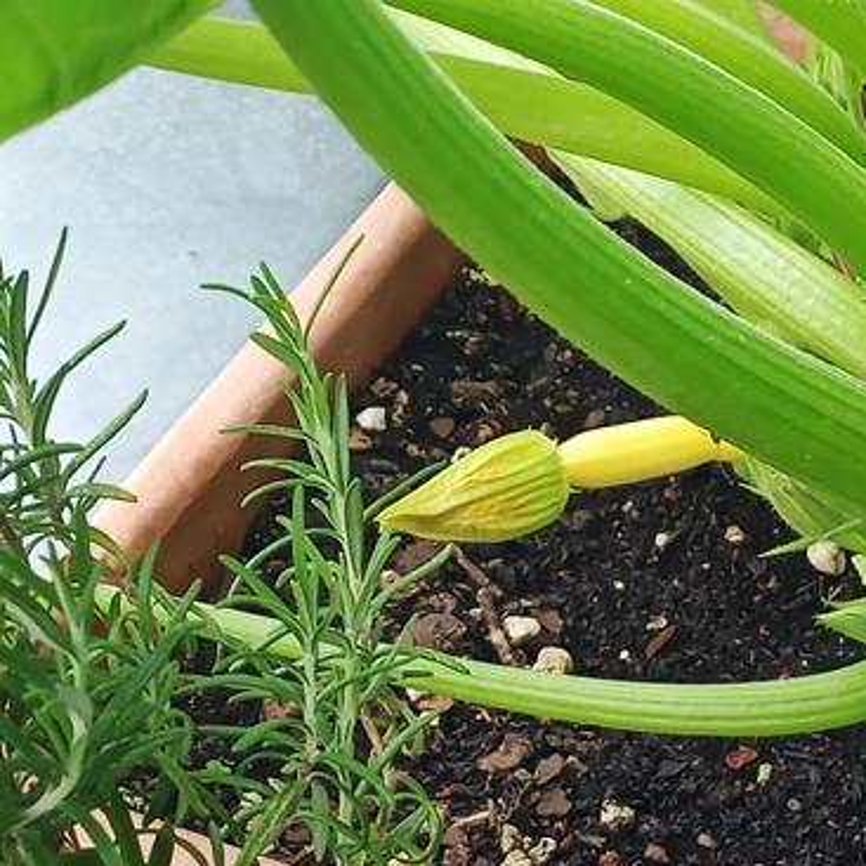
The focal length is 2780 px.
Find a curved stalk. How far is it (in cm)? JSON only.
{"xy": [635, 697], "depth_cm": 95.2}
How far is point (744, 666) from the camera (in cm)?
106.8
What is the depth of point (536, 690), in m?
0.944
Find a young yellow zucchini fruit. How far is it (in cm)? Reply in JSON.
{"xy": [548, 477], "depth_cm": 100.8}
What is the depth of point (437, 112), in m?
0.706
